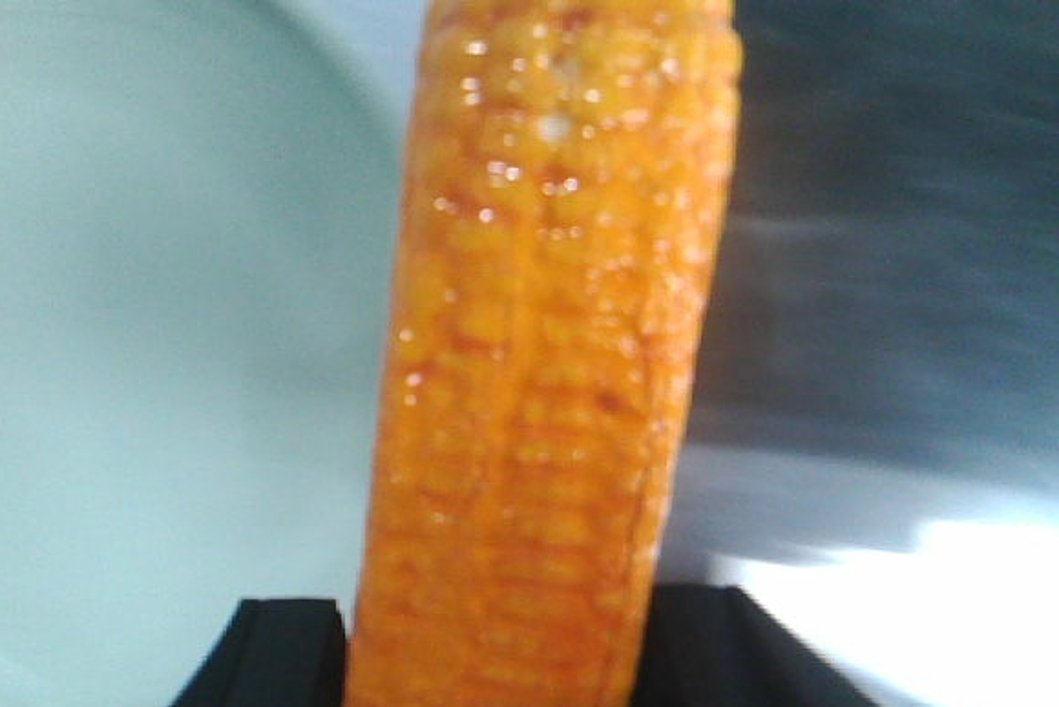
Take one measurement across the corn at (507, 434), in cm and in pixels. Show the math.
Actual span ≈ 3.2 cm
Opposite edges: (380, 420), (676, 454)
Apparent span = sqrt((676 - 380)^2 + (454 - 420)^2) = 298 px
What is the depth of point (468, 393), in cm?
9.2
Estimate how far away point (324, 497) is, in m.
0.196
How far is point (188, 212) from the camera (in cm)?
19.2
